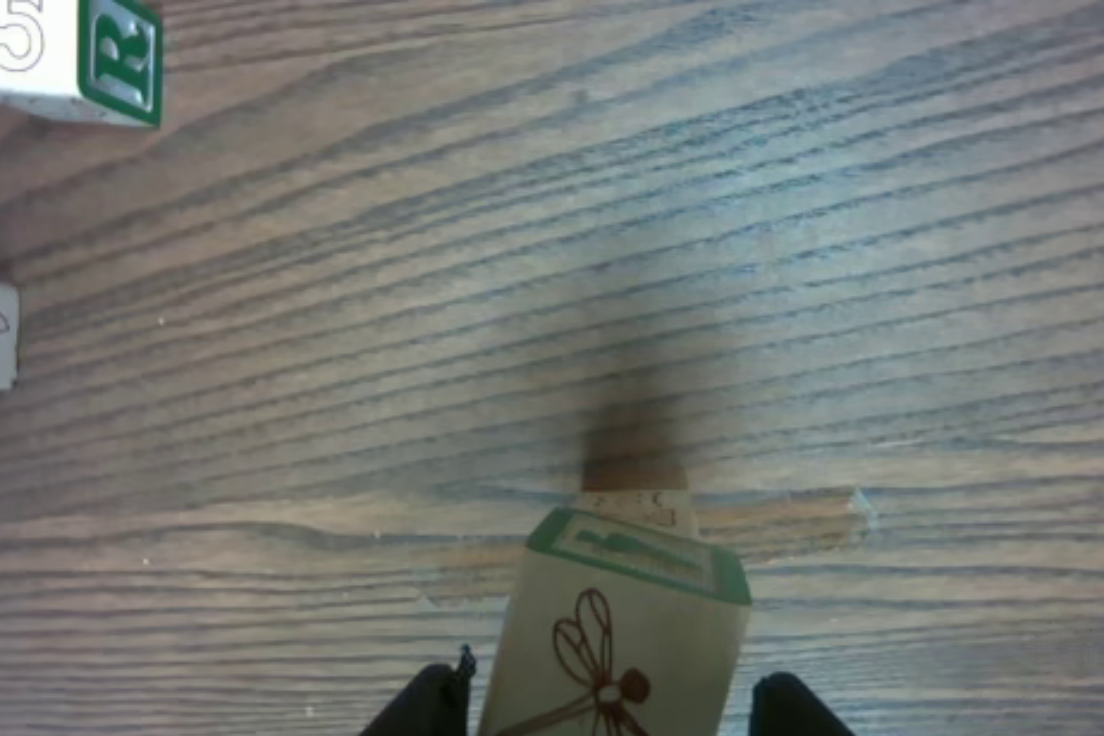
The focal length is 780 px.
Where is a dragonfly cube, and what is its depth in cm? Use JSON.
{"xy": [629, 600], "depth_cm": 9.6}
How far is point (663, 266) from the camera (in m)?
0.209
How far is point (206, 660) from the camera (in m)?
0.229
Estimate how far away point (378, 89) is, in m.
0.208
